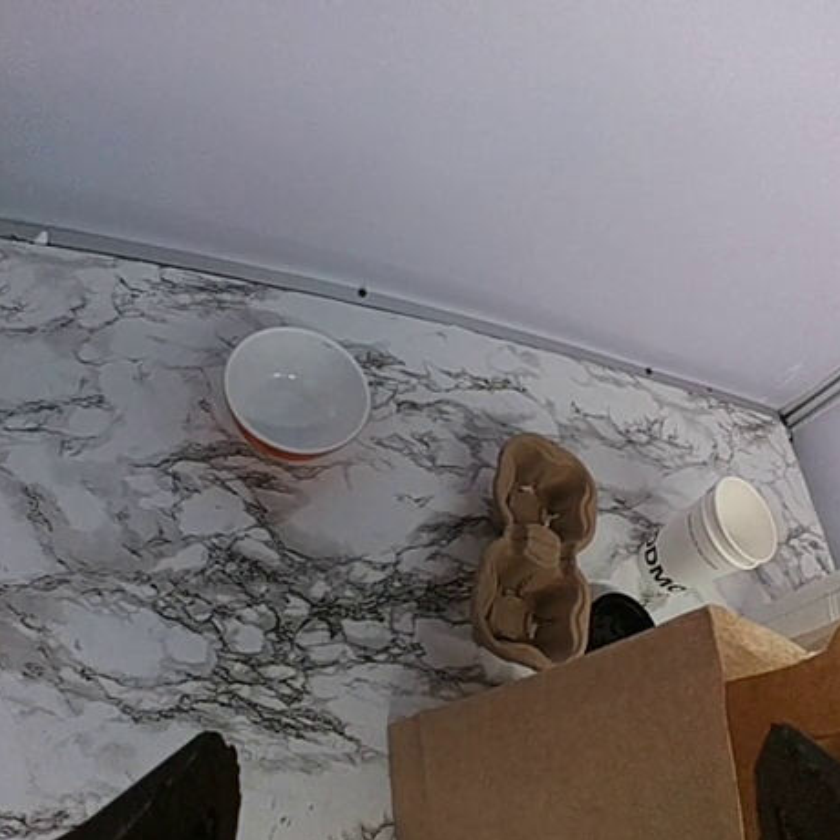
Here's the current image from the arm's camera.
**Question:** Given the brown pulp cup carrier seen at column 528, row 603 and the cardboard carrier seen at column 601, row 766, which one is closer to the end-effector's fingertips? Return JSON.
**Answer:** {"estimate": "cardboard carrier"}

**Question:** Assume the gripper stays where it is. Does the small bowl seen at column 293, row 384 need to move right to align with it? Return JSON.
**Answer:** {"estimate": true}

**Question:** The small bowl seen at column 293, row 384 stays put while the cardboard carrier seen at column 601, row 766 is moved to it. Is that move closer to the camera or farther from the camera? Return JSON.
**Answer:** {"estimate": "farther"}

**Question:** Judging by the image, which way, down or up, should the brown pulp cup carrier seen at column 528, row 603 go to reach the small bowl seen at column 293, row 384? Return JSON.
**Answer:** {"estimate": "up"}

